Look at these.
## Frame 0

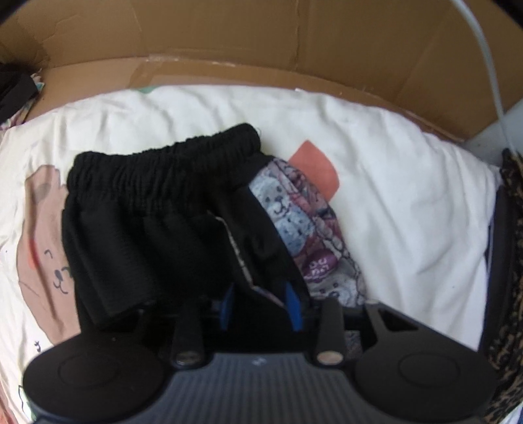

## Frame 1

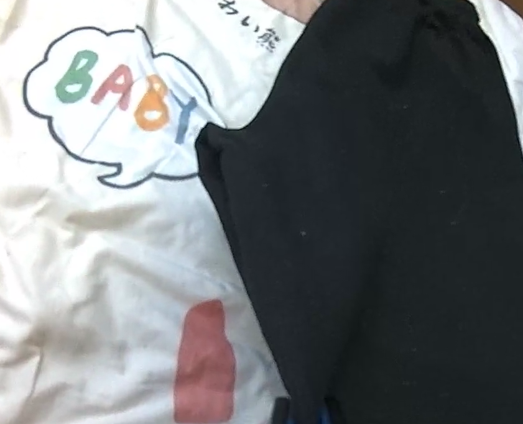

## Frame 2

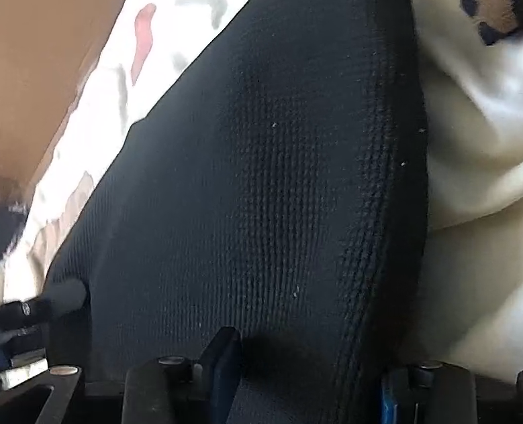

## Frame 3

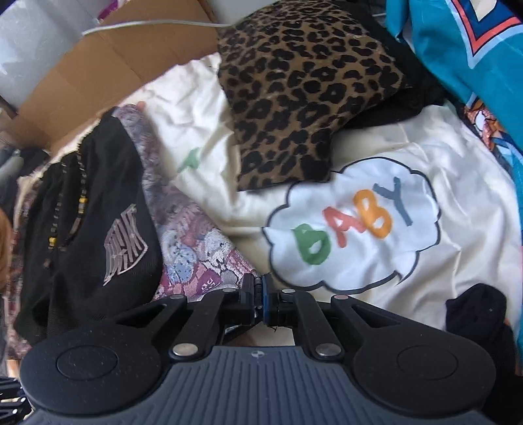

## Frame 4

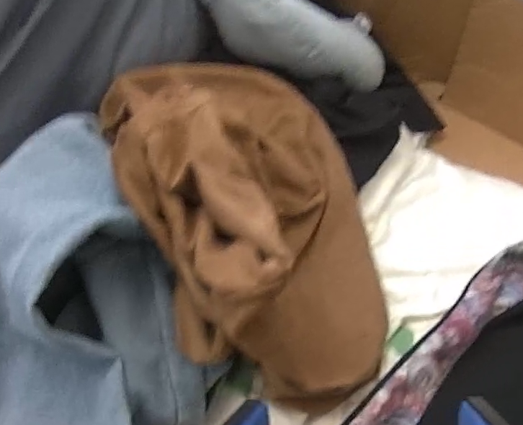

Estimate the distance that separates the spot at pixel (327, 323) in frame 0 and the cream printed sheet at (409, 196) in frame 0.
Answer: 6.3 in or so.
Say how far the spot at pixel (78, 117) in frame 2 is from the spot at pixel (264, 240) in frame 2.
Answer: Approximately 18.1 in.
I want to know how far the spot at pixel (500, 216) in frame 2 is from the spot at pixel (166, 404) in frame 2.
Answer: About 4.0 in, straight-line.
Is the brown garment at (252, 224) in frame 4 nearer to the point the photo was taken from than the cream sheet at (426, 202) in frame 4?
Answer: Yes
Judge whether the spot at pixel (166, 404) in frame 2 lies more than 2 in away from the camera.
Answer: Yes
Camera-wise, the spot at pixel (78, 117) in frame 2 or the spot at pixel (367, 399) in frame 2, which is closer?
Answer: That's the spot at pixel (367, 399) in frame 2.
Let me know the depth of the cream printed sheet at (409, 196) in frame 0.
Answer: Somewhere near 7.0 in.
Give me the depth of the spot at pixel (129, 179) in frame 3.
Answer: Around 11.7 in.
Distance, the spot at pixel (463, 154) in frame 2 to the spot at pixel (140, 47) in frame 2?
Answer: That's roughly 13.1 in.
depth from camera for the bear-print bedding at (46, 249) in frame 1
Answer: I'd estimate 11.1 in.
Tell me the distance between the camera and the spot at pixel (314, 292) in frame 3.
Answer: It's 7.6 in away.
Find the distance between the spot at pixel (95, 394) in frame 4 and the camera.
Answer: It's roughly 14.0 in from the lens.
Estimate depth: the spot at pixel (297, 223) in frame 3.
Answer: Around 8.8 in.
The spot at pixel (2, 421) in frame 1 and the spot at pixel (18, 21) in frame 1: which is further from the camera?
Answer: Farther: the spot at pixel (18, 21) in frame 1
